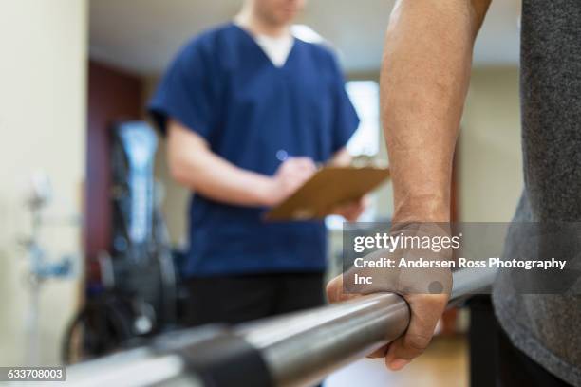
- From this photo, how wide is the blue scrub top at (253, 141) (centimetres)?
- 58.4 centimetres
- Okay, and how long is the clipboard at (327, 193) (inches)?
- 12.5 inches
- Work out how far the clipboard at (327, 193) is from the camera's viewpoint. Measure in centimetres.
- 268.4 centimetres
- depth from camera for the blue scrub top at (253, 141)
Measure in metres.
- 2.704 metres
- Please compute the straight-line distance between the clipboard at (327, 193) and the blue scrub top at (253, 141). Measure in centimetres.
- 21.7 centimetres
